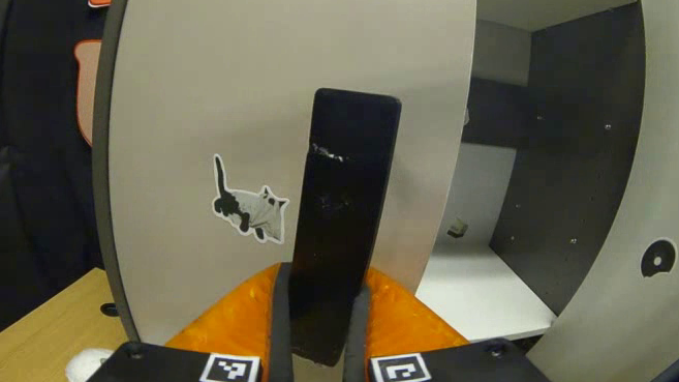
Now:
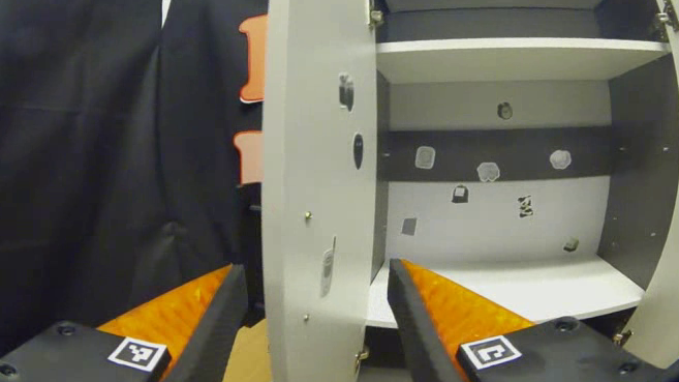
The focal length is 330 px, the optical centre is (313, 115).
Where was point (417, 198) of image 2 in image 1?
hidden
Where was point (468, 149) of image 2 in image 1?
hidden
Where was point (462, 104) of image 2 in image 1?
hidden
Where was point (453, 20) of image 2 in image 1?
out of view
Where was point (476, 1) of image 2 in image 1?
out of view
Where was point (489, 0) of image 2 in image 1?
out of view
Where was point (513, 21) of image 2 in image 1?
out of view
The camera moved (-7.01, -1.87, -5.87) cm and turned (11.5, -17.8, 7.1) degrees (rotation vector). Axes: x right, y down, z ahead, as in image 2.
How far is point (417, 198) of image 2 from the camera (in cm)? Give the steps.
Match in image 1: hidden, so can't triangulate
Depth by eye ≈ 63.3 cm
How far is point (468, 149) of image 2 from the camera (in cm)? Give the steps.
Match in image 1: hidden, so can't triangulate
Depth by eye ≈ 58.8 cm
